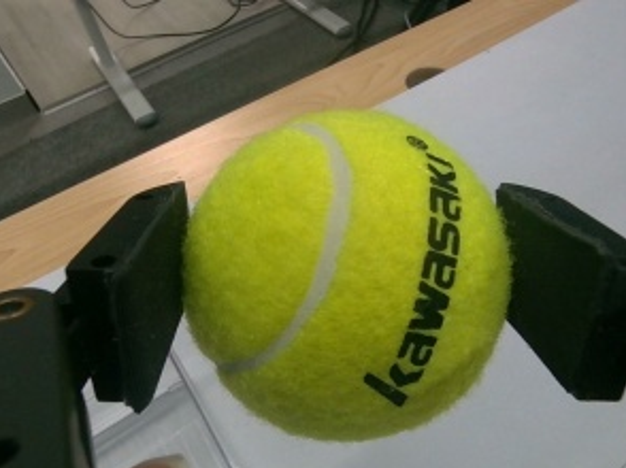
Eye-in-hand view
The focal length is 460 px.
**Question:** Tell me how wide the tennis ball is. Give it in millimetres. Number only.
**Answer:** 68

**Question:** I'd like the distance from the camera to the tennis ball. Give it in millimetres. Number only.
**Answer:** 81

